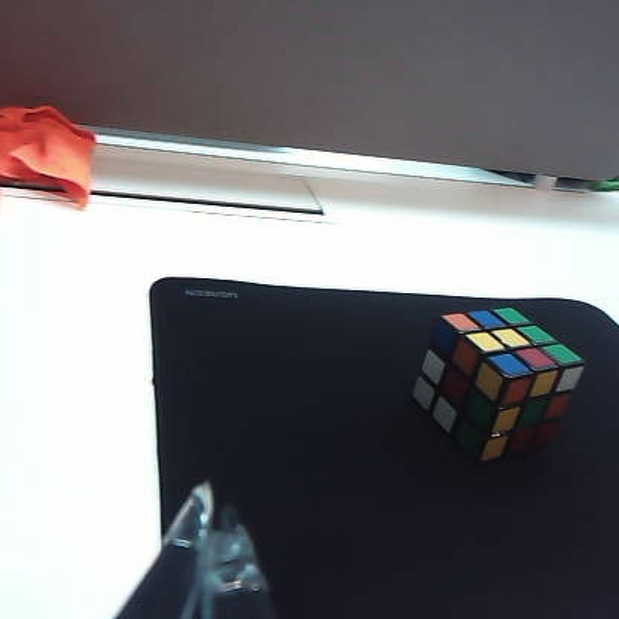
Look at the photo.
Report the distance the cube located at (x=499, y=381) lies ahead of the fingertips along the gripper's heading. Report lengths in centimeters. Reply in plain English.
About 20.3cm.

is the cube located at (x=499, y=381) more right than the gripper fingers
Yes

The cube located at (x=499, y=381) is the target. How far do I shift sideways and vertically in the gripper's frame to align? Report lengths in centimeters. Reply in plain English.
It's 11.9cm right and 13.6cm down.

